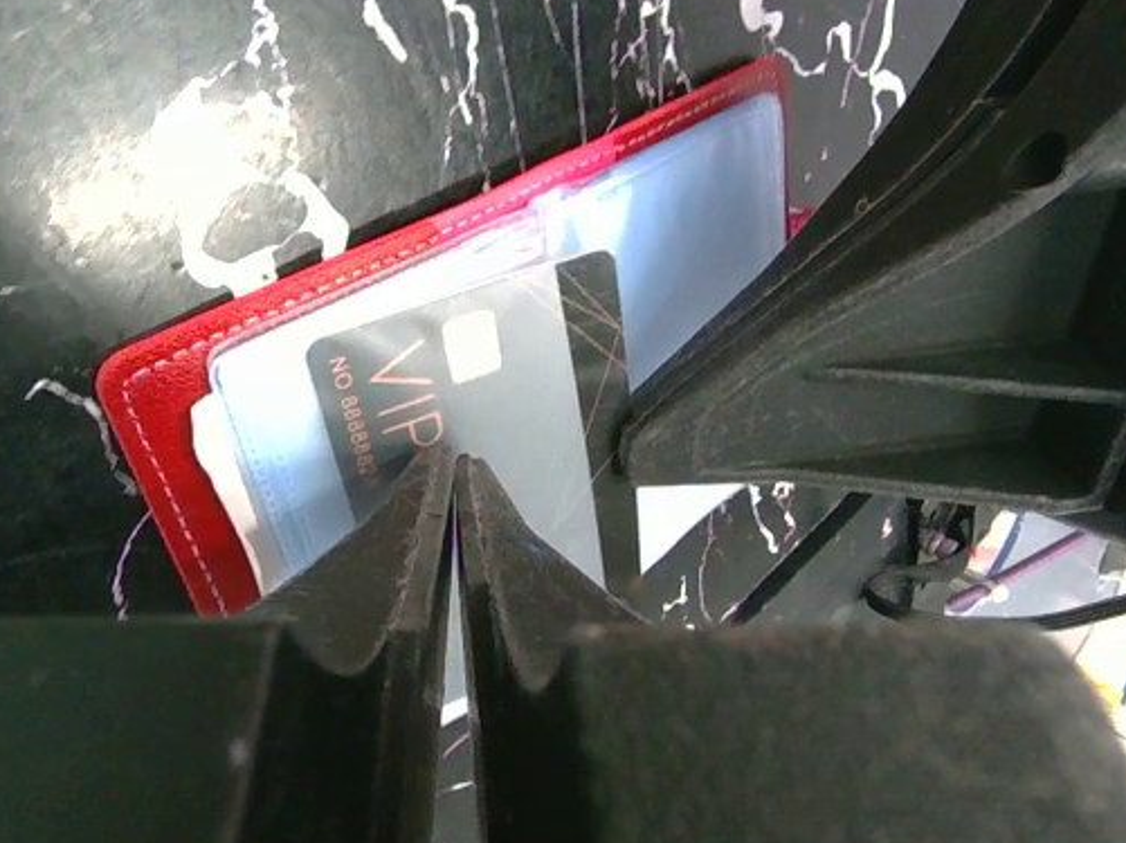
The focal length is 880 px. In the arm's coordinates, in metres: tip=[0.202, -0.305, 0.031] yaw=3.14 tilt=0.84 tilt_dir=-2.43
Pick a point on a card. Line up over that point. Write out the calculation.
Card: pixel (434, 374)
Where the gripper would land: (451, 474)
Gap right in the picture ≈ 0.003 m
Gap up in the picture ≈ 0.015 m
Picture right, in the arm's axes = (cos(yaw), sin(yaw)) = (cos(3.14), sin(3.14)) = (-1.000, 0.002)
Picture up, in the arm's axes = (-sin(yaw), cos(yaw)) = (-0.002, -1.000)
Move = gap right * picture right + gap up * picture up = 0.003 * (-1.000, 0.002) + 0.015 * (-0.002, -1.000) = (-0.003, -0.015) m
New position = tip + move = (0.202, -0.305) + (-0.003, -0.015) = (0.199, -0.320) m
Length of the move = sqrt((-0.003)^2 + (-0.015)^2) = 0.015 m
Lined up before the move (within 0.02 m)? 0.015 < 0.02, so yes
